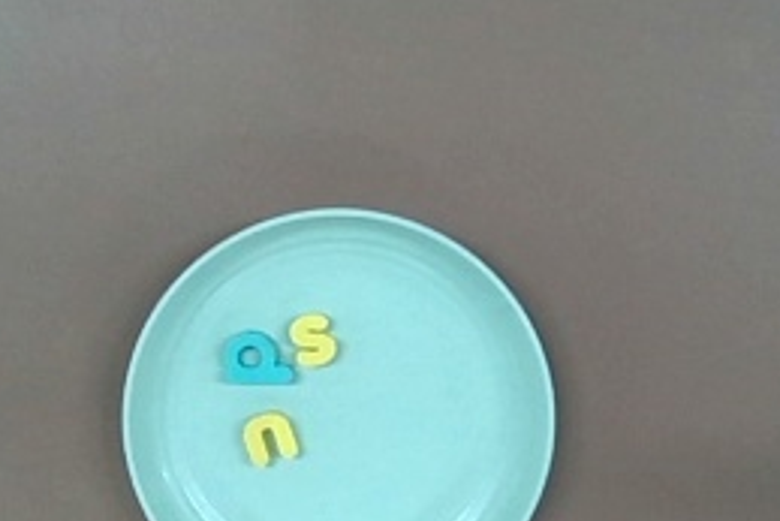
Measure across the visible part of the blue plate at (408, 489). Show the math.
Physical size ≈ 19.7 cm
Opposite edges: (124, 421), (552, 421)
Size in pixels = 552 − 124 = 428 px
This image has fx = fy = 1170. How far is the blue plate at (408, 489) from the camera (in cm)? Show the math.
Distance = focal length × physical size / size in pixels = 1170 × 19.7 / 428 = 53.9 cm
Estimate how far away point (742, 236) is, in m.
0.547
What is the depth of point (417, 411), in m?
0.556
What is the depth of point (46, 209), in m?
0.543
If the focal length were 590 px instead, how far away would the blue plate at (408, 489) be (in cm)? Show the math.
Distance = focal length × physical size / size in pixels = 590 × 19.7 / 428 = 27.2 cm
